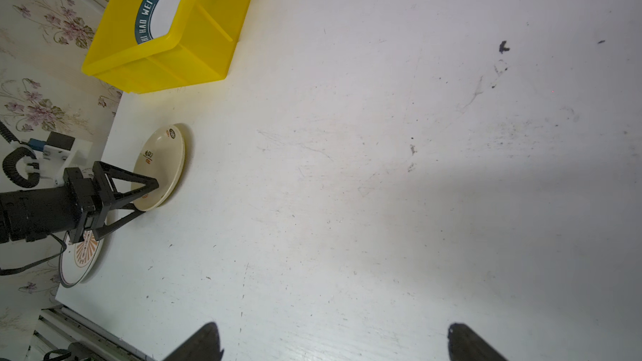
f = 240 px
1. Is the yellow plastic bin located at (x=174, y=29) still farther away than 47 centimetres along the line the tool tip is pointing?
no
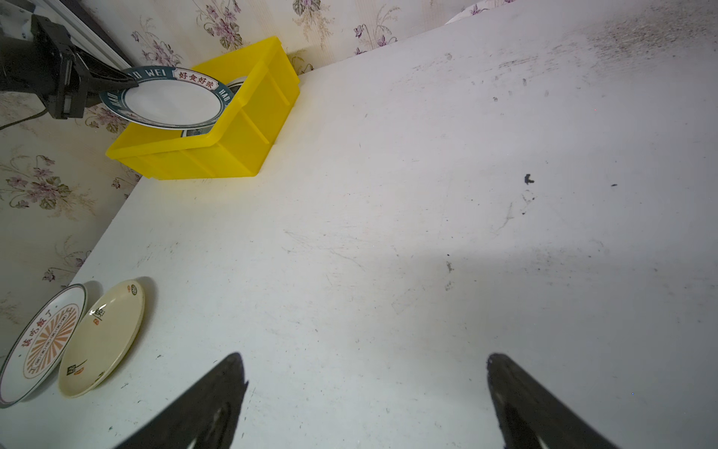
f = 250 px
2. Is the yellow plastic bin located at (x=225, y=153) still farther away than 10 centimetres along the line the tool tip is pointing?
yes
